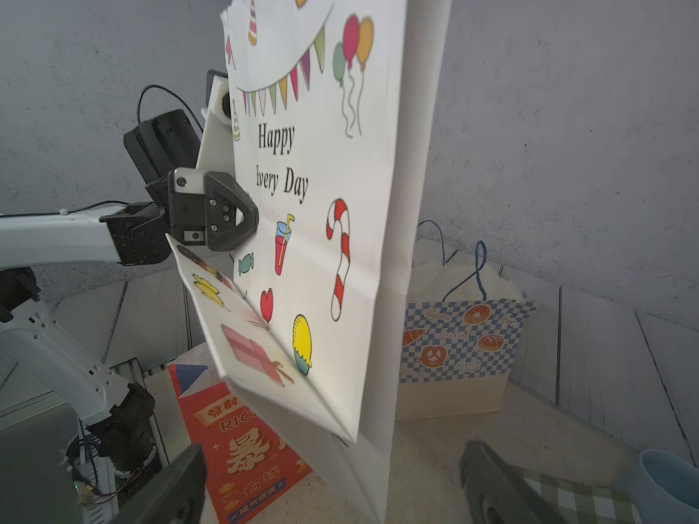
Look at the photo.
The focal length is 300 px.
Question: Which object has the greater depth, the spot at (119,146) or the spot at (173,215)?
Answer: The spot at (119,146).

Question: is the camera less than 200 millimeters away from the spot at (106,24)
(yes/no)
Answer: No.

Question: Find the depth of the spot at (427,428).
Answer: 584 millimeters.

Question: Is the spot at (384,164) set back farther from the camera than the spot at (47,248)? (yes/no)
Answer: No.

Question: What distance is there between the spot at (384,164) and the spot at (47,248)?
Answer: 419 millimeters.

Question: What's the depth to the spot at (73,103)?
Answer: 530 millimeters.

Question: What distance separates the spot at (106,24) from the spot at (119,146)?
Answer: 189 millimeters.

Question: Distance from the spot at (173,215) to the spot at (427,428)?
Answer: 570 millimeters.

